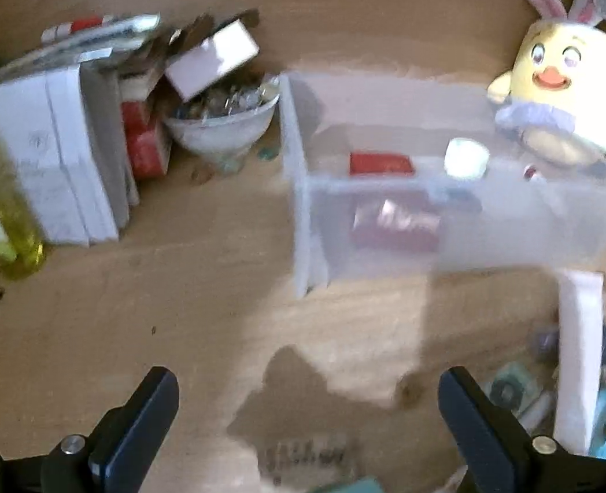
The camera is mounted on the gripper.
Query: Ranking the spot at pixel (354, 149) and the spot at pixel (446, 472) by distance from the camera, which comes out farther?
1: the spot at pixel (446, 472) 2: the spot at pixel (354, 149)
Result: 2: the spot at pixel (354, 149)
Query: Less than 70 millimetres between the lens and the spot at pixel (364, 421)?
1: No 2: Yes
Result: 1: No
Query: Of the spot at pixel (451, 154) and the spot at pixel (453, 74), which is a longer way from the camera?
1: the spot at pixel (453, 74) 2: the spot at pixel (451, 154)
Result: 1: the spot at pixel (453, 74)
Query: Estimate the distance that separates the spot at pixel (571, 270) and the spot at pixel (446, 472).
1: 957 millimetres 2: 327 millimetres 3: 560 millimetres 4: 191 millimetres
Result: 4: 191 millimetres
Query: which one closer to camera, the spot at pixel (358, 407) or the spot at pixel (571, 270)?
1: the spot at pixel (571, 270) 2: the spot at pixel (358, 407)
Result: 2: the spot at pixel (358, 407)
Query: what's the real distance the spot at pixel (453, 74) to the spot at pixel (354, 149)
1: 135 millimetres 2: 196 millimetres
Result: 2: 196 millimetres
